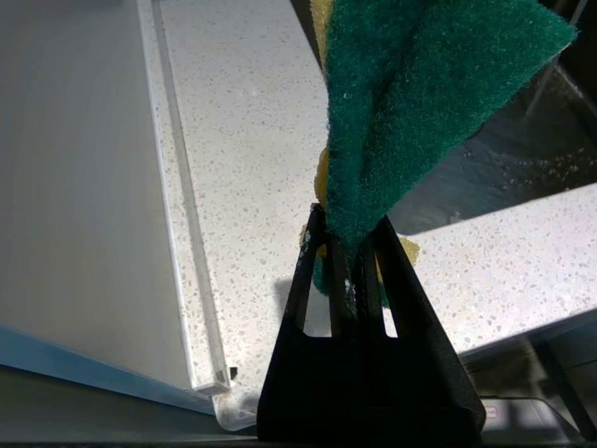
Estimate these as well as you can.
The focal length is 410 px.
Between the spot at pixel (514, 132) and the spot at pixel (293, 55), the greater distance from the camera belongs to the spot at pixel (514, 132).
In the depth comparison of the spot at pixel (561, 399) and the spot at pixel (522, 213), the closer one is the spot at pixel (522, 213).
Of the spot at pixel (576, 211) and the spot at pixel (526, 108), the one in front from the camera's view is the spot at pixel (576, 211).
